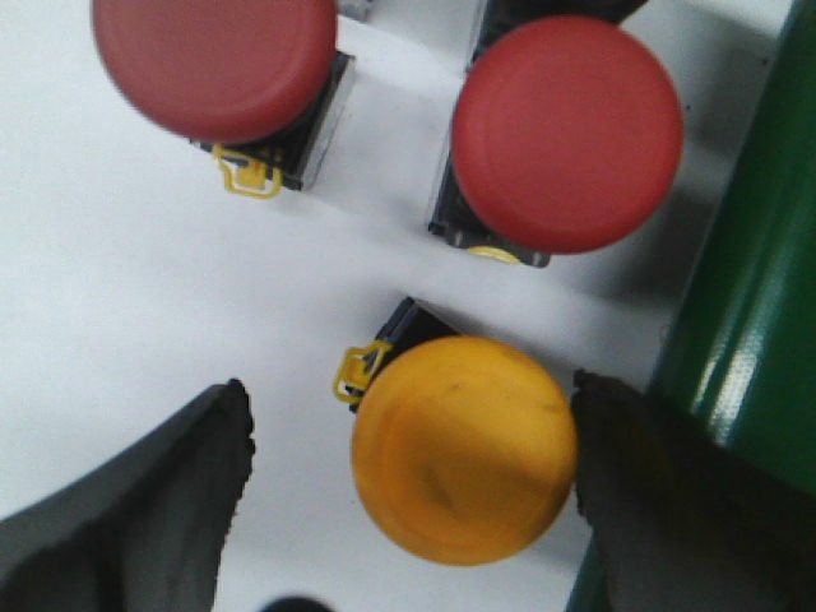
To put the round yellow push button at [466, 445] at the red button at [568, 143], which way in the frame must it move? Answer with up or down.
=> Up.
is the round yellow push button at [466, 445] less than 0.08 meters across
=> Yep.
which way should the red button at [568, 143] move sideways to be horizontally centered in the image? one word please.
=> Left.
